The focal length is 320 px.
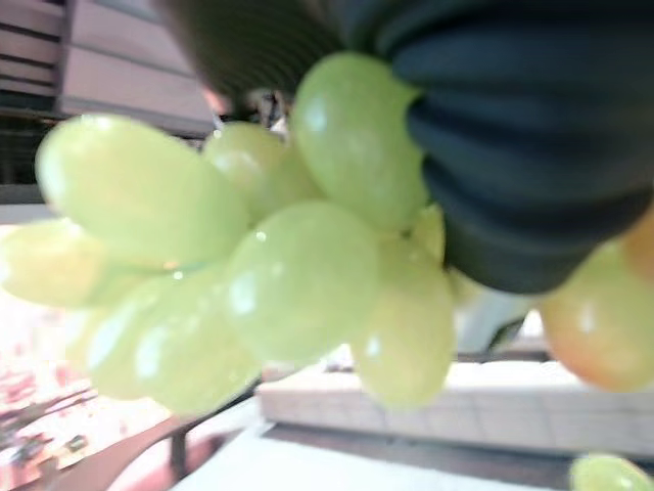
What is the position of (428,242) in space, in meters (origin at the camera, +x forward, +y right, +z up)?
(0.062, 0.018, 0.004)

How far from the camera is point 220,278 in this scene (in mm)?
55

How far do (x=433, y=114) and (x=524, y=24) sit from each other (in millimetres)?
13

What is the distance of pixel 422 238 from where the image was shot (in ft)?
0.202

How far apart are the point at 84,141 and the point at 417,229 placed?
0.056 metres

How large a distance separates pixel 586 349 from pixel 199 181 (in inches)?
2.85

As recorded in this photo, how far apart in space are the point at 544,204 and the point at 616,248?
0.079ft

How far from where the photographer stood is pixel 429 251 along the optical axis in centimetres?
6.1

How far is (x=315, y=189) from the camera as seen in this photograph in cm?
6.0

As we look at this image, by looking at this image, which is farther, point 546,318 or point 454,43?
point 546,318

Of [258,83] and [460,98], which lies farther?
[258,83]

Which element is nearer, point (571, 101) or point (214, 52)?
point (571, 101)

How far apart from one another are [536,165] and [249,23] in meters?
0.048

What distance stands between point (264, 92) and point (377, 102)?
29mm

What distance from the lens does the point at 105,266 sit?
5.8cm

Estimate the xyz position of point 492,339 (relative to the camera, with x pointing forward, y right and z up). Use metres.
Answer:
(0.061, 0.030, -0.014)

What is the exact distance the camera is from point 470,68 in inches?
1.49

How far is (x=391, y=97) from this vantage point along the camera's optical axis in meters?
0.049

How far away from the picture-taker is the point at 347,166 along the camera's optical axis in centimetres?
5.3

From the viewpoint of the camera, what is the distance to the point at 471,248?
0.048 m

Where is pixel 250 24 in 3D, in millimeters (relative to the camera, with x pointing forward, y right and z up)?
(51, -13, 39)
